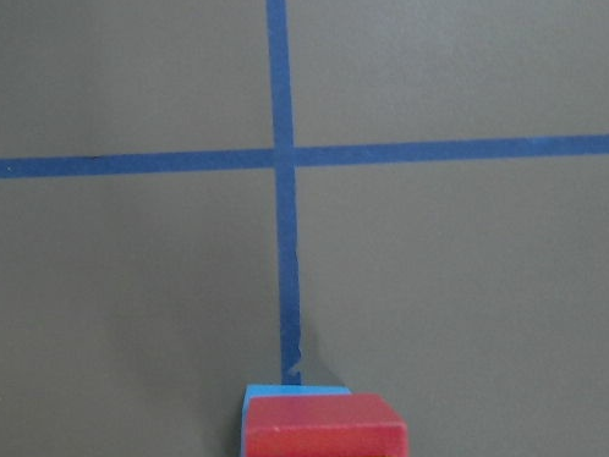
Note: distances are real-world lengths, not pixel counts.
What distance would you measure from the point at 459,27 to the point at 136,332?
0.725 ft

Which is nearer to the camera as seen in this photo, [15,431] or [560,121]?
[15,431]

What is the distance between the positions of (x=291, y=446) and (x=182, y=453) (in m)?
0.110

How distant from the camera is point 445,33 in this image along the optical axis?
0.290m

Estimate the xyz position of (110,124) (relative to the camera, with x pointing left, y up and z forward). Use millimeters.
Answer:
(97, 52, 280)

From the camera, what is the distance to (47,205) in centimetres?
27.5

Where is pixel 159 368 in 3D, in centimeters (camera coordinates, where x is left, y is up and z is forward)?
(7.0, -6.8, 27.1)

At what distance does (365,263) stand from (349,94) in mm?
85

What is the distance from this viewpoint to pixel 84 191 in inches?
10.89

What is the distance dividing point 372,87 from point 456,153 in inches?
2.09

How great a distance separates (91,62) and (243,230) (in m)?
0.115

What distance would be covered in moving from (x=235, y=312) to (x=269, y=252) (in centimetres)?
3.4

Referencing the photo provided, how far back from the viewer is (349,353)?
275mm

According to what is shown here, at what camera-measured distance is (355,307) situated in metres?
0.277

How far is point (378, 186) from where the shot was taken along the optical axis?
0.282 m

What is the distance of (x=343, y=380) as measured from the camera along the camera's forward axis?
27.4 centimetres

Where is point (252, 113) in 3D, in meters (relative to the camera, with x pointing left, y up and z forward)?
(0.026, 0.058, 0.283)

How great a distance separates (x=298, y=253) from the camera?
0.278 m

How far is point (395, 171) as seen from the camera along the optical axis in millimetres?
283
